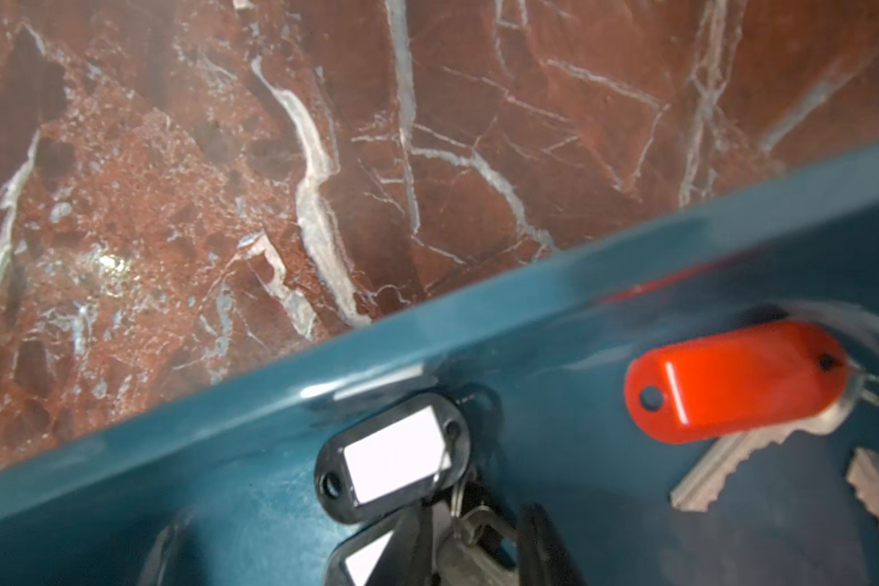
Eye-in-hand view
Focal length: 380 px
[request] how long is the white label seen at column 396, row 456
Measure in cm.
[reply] 2.4 centimetres
[request] What distance is the white label seen at column 396, row 456 from the camera at, in cm?
[reply] 9.1 centimetres
